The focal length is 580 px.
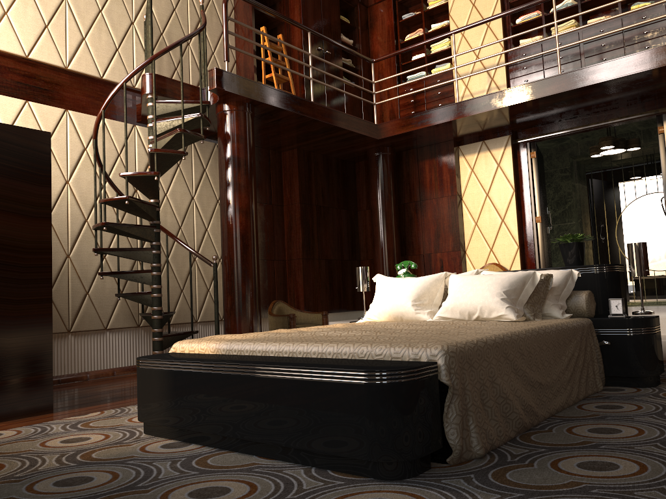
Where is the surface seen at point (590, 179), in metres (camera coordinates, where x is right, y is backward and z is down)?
(3.25, -7.30, -0.88)

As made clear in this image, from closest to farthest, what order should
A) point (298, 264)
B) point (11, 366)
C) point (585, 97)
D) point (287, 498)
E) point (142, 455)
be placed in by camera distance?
1. point (287, 498)
2. point (142, 455)
3. point (11, 366)
4. point (585, 97)
5. point (298, 264)

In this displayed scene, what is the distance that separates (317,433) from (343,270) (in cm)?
497

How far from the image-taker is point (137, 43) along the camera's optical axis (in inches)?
203

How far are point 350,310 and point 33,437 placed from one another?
15.0 feet

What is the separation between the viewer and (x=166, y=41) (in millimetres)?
5407

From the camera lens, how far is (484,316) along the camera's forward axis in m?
2.94

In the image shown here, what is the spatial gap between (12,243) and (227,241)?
186 centimetres

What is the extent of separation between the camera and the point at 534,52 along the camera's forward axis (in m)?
5.92

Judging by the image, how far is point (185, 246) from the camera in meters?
4.86

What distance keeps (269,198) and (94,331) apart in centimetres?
238

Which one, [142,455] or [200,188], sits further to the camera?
[200,188]

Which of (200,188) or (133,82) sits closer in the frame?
(133,82)

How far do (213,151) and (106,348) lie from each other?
2172 mm

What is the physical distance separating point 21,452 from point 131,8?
164 inches

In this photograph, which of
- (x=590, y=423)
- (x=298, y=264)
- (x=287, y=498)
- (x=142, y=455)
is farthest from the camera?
(x=298, y=264)

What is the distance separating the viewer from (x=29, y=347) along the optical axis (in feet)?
10.0

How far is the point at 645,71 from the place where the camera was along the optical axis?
455 centimetres

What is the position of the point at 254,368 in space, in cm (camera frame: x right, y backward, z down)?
(-27, -199, 41)

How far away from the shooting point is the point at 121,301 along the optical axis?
4.81 meters

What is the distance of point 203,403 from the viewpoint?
2159 mm

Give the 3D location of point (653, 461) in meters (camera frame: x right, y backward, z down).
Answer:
(0.96, -1.73, 0.64)

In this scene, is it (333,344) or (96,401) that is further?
(96,401)
